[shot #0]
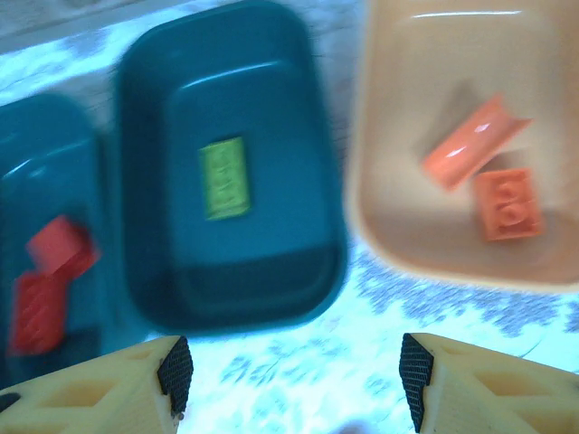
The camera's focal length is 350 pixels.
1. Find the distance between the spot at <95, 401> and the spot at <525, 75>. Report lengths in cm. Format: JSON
{"answer_cm": 34.2}
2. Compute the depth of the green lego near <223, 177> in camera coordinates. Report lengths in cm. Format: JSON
{"answer_cm": 29.7}
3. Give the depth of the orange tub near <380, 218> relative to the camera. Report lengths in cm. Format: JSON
{"answer_cm": 27.7}
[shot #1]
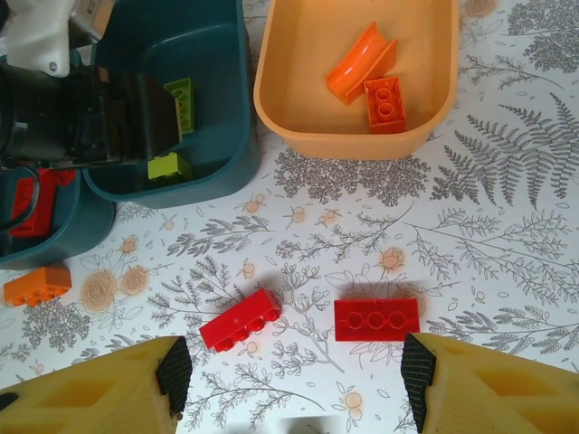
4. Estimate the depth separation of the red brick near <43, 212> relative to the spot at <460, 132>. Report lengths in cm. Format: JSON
{"answer_cm": 5.6}
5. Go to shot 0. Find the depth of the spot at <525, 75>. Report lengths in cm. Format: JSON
{"answer_cm": 27.9}
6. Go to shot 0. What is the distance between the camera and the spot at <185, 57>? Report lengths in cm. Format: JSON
{"answer_cm": 30.3}
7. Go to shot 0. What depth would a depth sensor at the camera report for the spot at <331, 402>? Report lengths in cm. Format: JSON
{"answer_cm": 26.1}
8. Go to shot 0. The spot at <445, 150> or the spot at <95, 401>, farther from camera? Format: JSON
{"answer": "spot at <445, 150>"}
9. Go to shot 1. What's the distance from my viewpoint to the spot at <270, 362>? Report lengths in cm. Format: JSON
{"answer_cm": 30.1}
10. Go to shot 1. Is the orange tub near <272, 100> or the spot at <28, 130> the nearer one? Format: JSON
{"answer": "spot at <28, 130>"}
